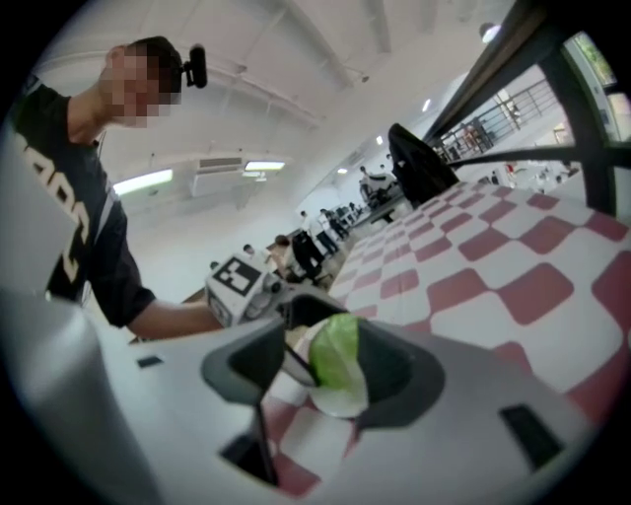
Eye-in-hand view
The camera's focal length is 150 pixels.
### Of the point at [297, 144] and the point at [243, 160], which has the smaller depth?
The point at [243, 160].

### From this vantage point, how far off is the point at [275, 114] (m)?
2.53 metres.

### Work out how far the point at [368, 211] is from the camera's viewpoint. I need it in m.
1.46 metres.

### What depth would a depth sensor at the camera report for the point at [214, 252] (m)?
3.11 metres.

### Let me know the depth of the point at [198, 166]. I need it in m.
1.73 metres.

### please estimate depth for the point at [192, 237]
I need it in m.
2.82 metres.

